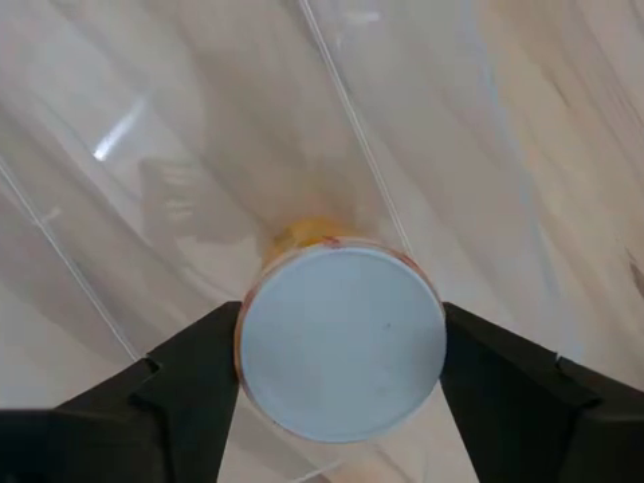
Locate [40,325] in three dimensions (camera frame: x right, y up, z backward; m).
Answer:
(-0.110, -0.033, -0.164)

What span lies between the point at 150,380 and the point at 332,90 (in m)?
0.121

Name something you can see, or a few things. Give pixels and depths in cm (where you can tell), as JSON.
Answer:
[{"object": "clear bin", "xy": [145, 161]}, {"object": "orange medicine bottle", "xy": [341, 340], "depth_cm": 8.9}]

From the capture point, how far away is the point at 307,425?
0.093m

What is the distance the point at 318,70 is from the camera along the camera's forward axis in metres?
0.152

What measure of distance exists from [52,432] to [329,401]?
0.064 m

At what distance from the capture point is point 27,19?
5.36 inches

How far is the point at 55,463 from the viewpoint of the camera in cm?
3.6

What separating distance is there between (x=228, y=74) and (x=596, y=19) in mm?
134

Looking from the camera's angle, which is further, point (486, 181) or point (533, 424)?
point (486, 181)

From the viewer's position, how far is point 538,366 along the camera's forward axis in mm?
71

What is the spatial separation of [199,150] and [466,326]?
0.110 m

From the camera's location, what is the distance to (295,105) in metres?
0.155

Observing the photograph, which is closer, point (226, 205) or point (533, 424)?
point (533, 424)

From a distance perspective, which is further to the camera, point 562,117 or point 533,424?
point 562,117

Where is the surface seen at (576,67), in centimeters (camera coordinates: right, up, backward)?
(9.4, 6.4, -16.4)

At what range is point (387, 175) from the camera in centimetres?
16.6

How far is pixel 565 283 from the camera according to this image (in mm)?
189
